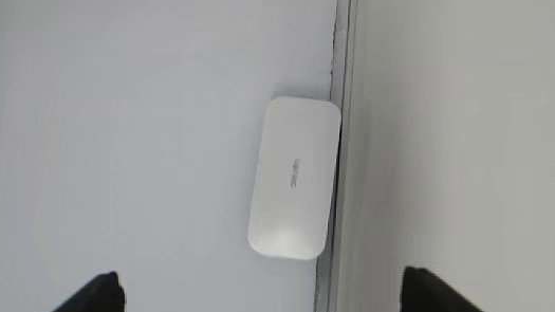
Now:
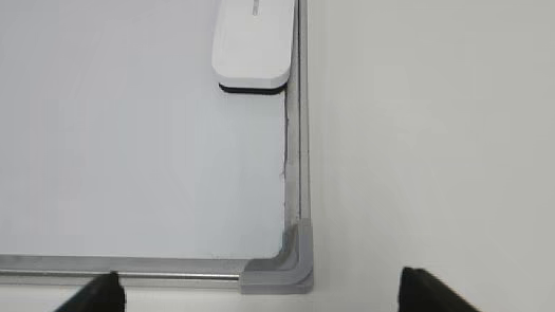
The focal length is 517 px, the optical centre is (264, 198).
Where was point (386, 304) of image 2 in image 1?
out of view
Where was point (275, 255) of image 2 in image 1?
out of view
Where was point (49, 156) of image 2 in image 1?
out of view
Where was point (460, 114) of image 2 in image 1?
[487, 290]
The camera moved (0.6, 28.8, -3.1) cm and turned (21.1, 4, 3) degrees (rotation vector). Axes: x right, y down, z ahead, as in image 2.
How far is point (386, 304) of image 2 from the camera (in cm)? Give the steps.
Match in image 1: out of view, so can't triangulate
Depth by eye ≈ 34.3 cm
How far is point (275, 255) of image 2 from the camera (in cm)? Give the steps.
Match in image 1: out of view, so can't triangulate
Depth by eye ≈ 35.6 cm
